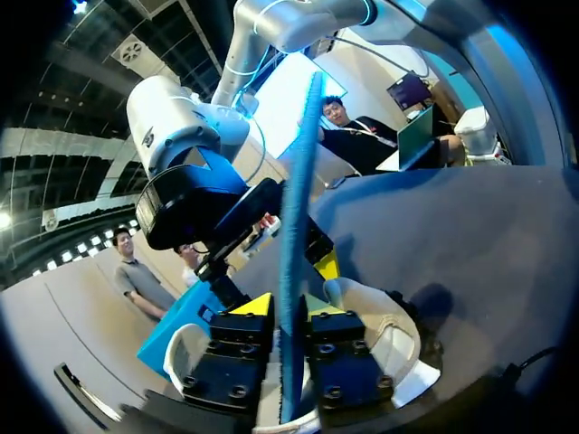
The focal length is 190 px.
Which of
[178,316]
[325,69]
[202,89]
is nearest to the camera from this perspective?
[178,316]

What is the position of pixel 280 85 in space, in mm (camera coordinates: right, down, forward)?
(-67, -1291, 1484)

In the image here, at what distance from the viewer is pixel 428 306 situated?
142mm

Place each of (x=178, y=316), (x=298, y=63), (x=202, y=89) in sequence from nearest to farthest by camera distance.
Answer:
1. (x=178, y=316)
2. (x=298, y=63)
3. (x=202, y=89)

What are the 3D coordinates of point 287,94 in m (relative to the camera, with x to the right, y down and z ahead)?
(-0.007, -1.202, 1.527)

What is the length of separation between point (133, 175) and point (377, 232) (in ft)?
18.604

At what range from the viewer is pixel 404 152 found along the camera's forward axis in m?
0.796

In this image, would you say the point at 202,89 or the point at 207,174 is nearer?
the point at 207,174

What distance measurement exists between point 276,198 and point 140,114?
21.1 centimetres

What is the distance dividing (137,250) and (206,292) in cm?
222.1

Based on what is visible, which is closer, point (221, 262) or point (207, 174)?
point (207, 174)

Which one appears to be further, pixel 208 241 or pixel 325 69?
pixel 325 69

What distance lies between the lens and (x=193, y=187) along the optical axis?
10.8 cm

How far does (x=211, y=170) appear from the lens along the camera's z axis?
14.2 centimetres

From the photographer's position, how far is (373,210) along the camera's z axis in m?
0.411

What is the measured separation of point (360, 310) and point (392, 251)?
20.7cm

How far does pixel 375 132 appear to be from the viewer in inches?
46.55

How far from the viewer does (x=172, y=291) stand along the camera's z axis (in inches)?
79.30

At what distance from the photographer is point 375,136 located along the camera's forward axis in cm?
114.0

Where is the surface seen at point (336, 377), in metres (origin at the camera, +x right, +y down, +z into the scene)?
(0.016, 0.053, 0.047)

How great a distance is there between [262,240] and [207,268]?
160.9cm

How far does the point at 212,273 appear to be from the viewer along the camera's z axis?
179mm

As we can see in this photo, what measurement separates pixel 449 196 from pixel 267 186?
285mm
